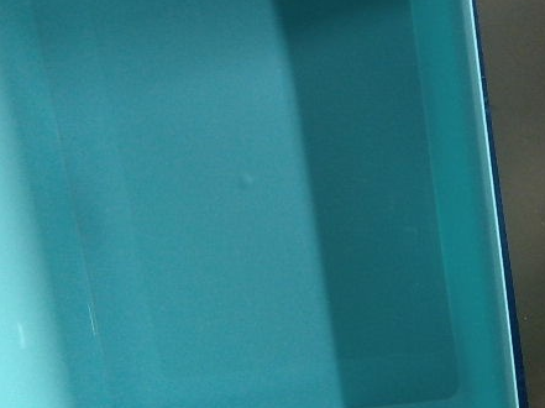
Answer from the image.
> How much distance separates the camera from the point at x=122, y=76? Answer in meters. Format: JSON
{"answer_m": 0.35}
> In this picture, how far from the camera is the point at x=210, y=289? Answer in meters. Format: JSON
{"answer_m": 0.36}
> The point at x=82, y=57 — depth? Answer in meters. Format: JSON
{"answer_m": 0.35}
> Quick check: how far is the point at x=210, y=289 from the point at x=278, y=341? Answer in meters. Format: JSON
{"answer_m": 0.05}
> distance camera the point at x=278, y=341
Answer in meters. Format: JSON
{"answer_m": 0.36}
